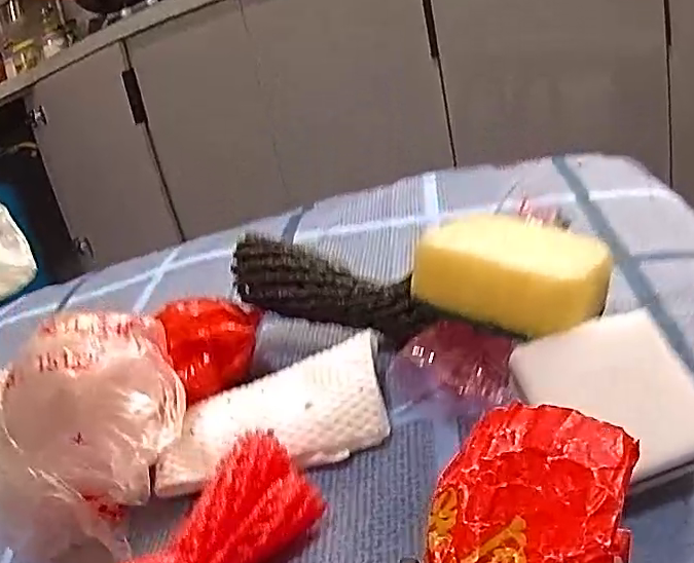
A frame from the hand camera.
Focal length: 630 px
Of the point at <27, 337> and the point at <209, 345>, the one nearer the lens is the point at <209, 345>.
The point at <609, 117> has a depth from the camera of 42.2 inches.
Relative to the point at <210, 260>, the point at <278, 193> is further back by 41.2 inches.
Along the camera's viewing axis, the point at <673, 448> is 6.8 inches out.
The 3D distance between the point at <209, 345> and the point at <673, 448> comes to 8.0 inches.
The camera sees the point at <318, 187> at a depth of 57.2 inches.
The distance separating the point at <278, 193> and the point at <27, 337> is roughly 42.1 inches.
